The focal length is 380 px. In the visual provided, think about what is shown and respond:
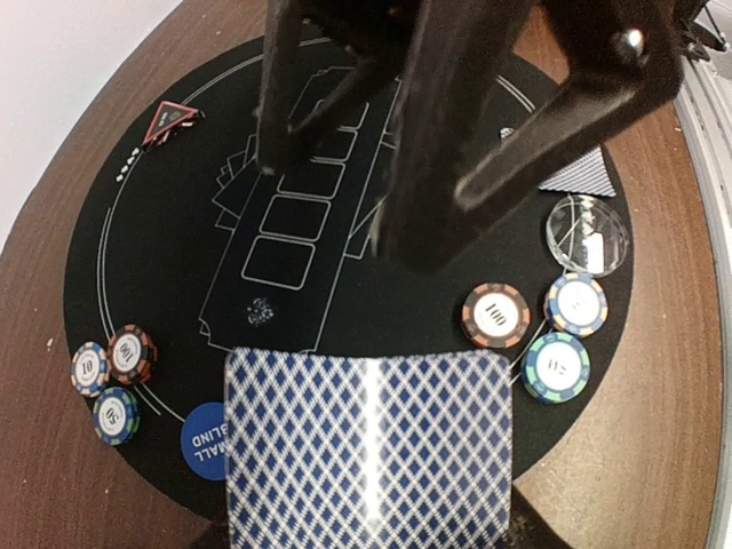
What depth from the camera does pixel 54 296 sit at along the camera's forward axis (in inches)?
10.53

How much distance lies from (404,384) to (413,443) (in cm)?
1.1

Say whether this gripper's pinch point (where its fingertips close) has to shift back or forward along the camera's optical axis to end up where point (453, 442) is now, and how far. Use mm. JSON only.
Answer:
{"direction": "back", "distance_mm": 26}

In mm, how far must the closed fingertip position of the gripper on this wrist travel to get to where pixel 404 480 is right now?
35

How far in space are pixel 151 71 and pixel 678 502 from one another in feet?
2.197

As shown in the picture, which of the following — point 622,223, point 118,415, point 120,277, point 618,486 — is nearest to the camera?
point 618,486

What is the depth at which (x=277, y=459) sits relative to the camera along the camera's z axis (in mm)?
61

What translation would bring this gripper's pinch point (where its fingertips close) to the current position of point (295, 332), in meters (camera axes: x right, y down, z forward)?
(-0.051, -0.024, 0.139)

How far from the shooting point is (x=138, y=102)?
1.175 ft

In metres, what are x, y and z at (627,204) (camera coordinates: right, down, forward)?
(0.190, -0.062, 0.245)

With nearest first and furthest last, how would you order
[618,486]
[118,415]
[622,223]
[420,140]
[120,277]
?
1. [420,140]
2. [618,486]
3. [118,415]
4. [622,223]
5. [120,277]

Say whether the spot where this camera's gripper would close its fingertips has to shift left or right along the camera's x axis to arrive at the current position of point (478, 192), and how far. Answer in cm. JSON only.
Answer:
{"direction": "right", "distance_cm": 1.8}

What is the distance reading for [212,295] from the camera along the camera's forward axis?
0.247 m

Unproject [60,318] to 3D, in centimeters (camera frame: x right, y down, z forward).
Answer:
(-27.7, 2.9, 25.8)

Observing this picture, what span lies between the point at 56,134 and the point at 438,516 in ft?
1.843

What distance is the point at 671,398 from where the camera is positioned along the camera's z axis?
19.2cm

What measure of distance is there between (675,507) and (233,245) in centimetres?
35.0

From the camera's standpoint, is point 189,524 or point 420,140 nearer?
point 420,140

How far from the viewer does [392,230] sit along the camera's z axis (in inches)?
2.59

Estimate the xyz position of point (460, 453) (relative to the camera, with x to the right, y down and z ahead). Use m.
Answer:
(0.016, 0.031, 0.066)

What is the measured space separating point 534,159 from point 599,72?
0.095 ft

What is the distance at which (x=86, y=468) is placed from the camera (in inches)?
8.19

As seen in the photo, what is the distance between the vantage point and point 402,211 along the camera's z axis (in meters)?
0.064

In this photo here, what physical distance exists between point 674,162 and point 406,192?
1.109 ft

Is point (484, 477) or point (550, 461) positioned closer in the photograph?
point (484, 477)

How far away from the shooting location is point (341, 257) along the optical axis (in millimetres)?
248
